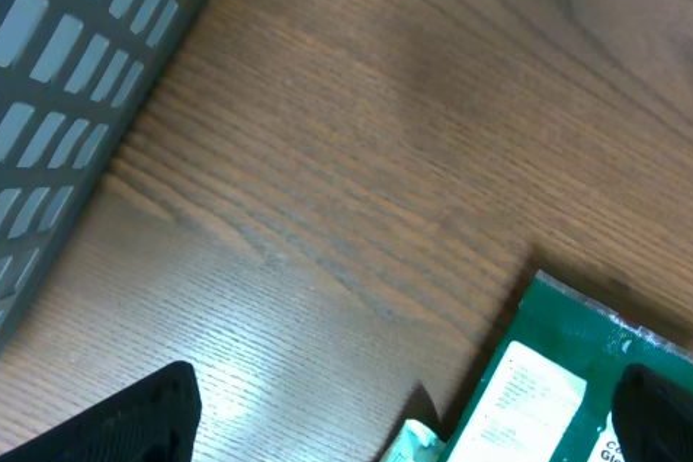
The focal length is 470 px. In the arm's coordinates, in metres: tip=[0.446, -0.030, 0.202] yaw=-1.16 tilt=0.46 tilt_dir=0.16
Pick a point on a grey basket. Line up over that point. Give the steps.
Grey basket: pixel (58, 31)
Where the gripper would land: (361, 271)
Error right in the picture ≈ -0.113 m
Error up in the picture ≈ 0.101 m
Picture right, in the arm's axes = (cos(yaw), sin(yaw)) = (cos(-1.16), sin(-1.16)) = (0.399, -0.917)
Picture up, in the arm's axes = (-sin(yaw), cos(yaw)) = (0.917, 0.399)
Move = error right × picture right + error up × picture up = -0.113 × (0.399, -0.917) + 0.101 × (0.917, 0.399) = (0.048, 0.144) m
Target = tip + move = (0.446, -0.030) + (0.048, 0.144) = (0.494, 0.114) m
Distance to move = √(0.048² + 0.144²) = 0.152 m
Lined up before the move (within 0.02 m)? 0.152 ≥ 0.02, so no
